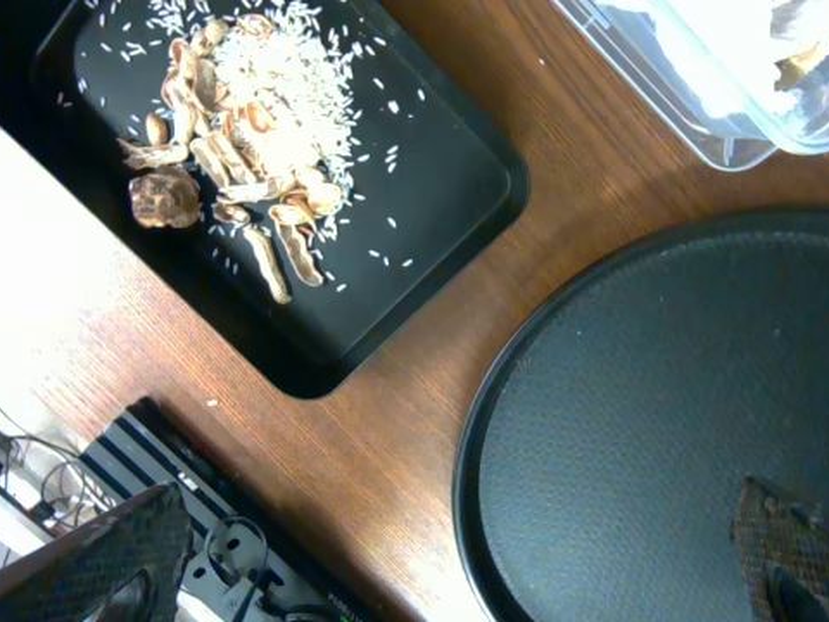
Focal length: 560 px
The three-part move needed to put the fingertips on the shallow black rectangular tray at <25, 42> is twenty-five centimetres to the left, seven centimetres up and twenty-eight centimetres forward.
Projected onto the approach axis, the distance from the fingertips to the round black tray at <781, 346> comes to twenty-two centimetres.
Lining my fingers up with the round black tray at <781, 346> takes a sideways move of nineteen centimetres to the right.
